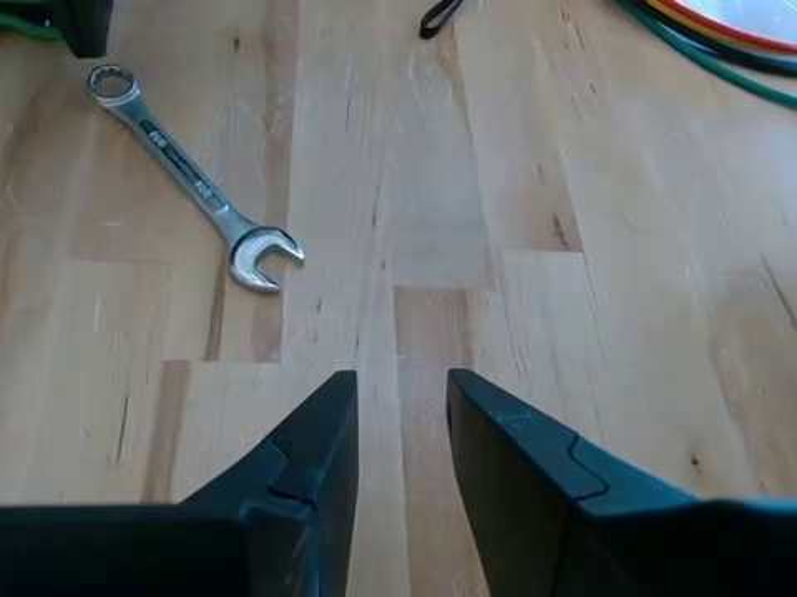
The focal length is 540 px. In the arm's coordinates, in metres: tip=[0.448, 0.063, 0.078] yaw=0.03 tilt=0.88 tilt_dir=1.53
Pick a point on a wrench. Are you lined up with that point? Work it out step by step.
Wrench: pixel (251, 239)
Spot straight below the gripper: (363, 478)
Gap right in the image ≈ -0.046 m
Gap up in the image ≈ 0.093 m
Image right, in the arm's axes = (cos(yaw), sin(yaw)) = (cos(0.03), sin(0.03)) = (1.000, 0.030)
Image up, in the arm's axes = (-sin(yaw), cos(yaw)) = (-0.030, 1.000)
Move = gap right · image right + gap up · image up = -0.046 · (1.000, 0.030) + 0.093 · (-0.030, 1.000) = (-0.049, 0.092) m
Target = tip + move = (0.448, 0.063) + (-0.049, 0.092) = (0.399, 0.155) m
Distance to move = √((-0.049)² + 0.092²) = 0.104 m
Lined up (within 0.02 m)? 0.104 ≥ 0.02, so no
